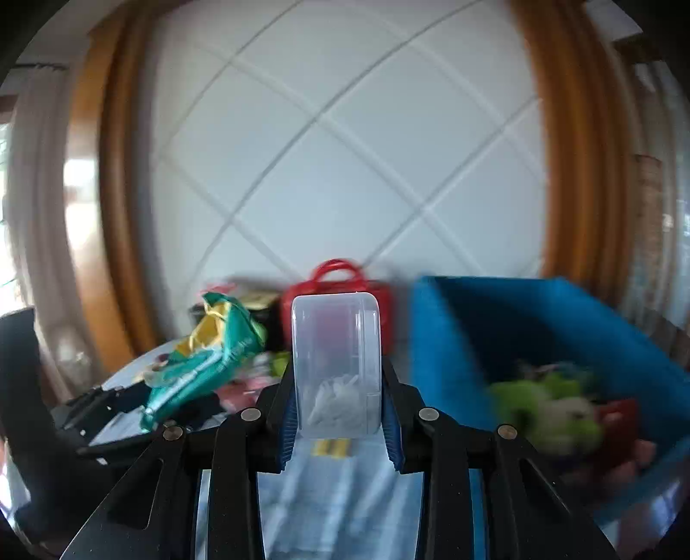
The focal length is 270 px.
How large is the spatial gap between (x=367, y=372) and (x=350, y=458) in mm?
465

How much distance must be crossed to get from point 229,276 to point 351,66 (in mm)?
807

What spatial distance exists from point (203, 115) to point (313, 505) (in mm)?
1108

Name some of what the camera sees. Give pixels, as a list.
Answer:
- blue bin [449,345]

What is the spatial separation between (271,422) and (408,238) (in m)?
0.764

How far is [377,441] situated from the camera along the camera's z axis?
1.609 feet

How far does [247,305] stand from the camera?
0.732 m

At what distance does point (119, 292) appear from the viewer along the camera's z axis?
0.785 m

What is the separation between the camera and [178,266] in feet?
2.827

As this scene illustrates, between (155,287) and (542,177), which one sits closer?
(542,177)

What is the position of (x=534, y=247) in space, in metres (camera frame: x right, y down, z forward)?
(0.671, -0.161, 0.732)

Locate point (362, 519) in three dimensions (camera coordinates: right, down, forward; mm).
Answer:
(38, 373, 321)

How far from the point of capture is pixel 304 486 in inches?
15.36

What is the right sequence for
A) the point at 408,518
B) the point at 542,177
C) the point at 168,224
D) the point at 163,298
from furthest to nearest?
the point at 163,298
the point at 168,224
the point at 542,177
the point at 408,518

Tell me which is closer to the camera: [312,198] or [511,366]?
[511,366]

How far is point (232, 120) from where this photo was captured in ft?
2.207

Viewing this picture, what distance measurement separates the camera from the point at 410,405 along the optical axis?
0.082 metres

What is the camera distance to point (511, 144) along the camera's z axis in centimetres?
62.4
